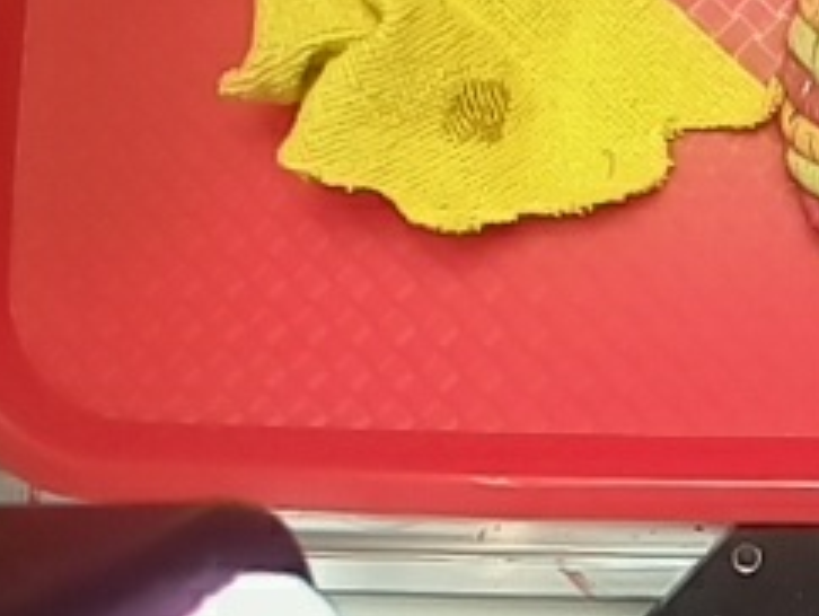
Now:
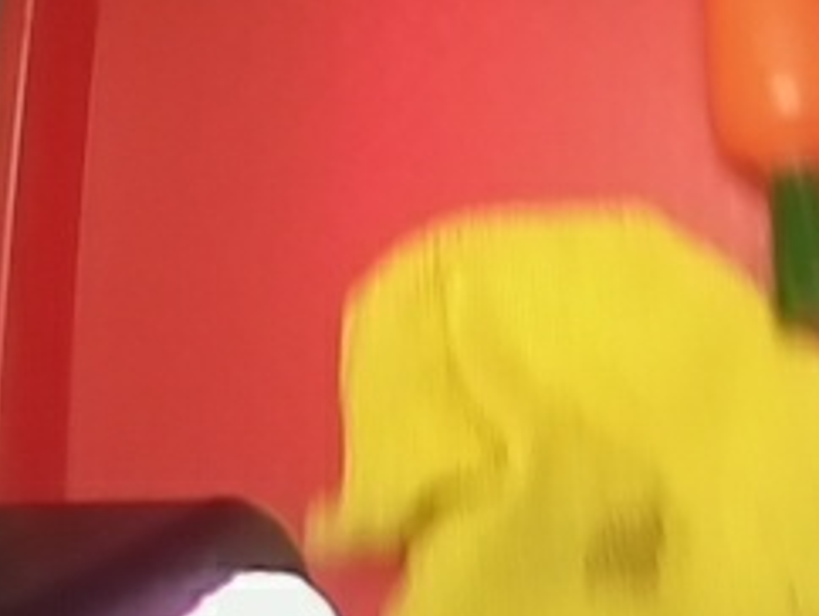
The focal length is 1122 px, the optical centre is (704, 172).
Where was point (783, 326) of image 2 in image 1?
out of view
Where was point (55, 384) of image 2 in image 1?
out of view
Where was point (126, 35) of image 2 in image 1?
out of view
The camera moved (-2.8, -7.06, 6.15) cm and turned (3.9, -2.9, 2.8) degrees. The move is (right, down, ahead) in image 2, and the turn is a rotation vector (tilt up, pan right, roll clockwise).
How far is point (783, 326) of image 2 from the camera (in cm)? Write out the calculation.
Match in image 1: out of view, so can't triangulate
Depth ≈ 24.4 cm
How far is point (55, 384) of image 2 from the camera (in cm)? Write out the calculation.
Match in image 1: out of view, so can't triangulate
Depth ≈ 26.2 cm
